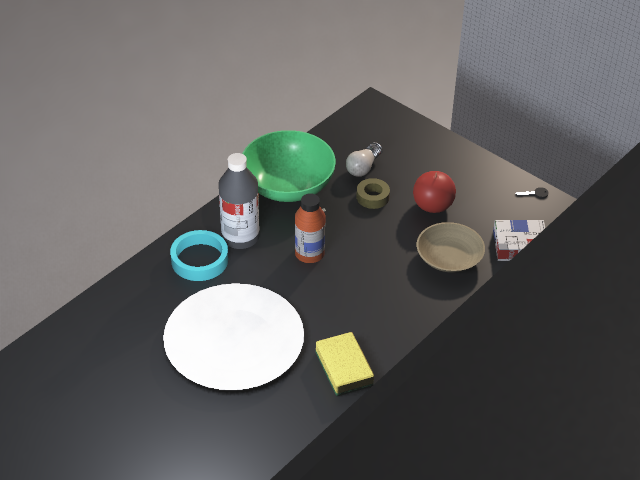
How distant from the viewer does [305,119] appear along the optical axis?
3.742m

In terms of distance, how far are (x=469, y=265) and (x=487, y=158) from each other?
285 mm

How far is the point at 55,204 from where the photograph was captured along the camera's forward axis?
3.469 m

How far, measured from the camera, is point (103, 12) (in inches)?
162.13

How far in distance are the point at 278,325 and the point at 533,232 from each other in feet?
1.521

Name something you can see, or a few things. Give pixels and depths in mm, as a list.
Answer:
- bulb [363,160]: 2206 mm
- bottle [310,230]: 2031 mm

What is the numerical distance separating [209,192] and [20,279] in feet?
1.897

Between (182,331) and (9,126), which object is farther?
(9,126)

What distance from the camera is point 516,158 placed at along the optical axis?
8.905ft

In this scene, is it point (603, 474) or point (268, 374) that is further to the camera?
point (603, 474)

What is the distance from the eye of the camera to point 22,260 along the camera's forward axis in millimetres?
3316

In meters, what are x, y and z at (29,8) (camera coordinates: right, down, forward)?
(-0.952, -0.759, 4.129)

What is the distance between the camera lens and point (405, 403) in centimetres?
126.0

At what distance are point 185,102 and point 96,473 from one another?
2.142 m

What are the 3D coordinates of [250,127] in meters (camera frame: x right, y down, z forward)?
(-0.205, -0.332, 3.713)

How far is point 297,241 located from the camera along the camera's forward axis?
2063 mm

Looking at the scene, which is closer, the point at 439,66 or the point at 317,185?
the point at 317,185

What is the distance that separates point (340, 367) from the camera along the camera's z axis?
189.4 cm
